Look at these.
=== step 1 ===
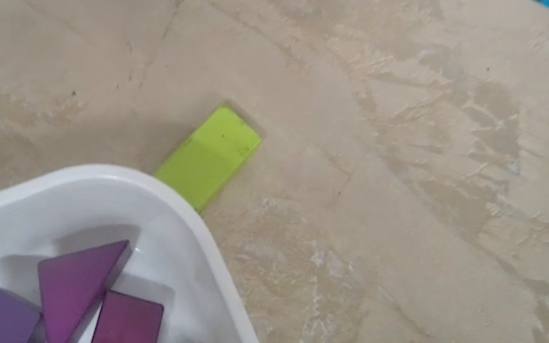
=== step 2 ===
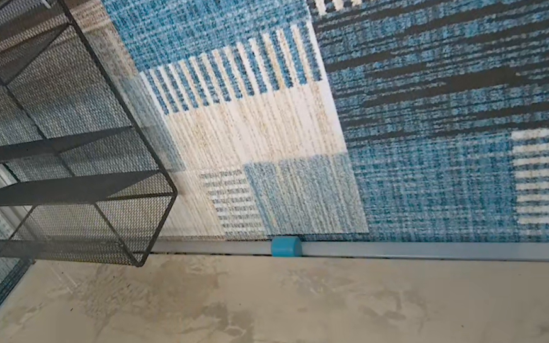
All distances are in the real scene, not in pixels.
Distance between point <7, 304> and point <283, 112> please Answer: 55.8 cm
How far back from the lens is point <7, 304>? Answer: 64.4 cm
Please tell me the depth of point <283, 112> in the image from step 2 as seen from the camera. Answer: 47.9 cm
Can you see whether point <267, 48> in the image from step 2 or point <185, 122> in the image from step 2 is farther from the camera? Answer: point <185, 122> in the image from step 2
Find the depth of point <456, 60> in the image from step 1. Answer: 30.9 cm
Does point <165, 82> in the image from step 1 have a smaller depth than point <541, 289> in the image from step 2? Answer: yes
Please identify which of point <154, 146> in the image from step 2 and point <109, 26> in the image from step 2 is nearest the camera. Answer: point <109, 26> in the image from step 2
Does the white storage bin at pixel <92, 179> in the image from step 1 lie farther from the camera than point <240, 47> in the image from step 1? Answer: no
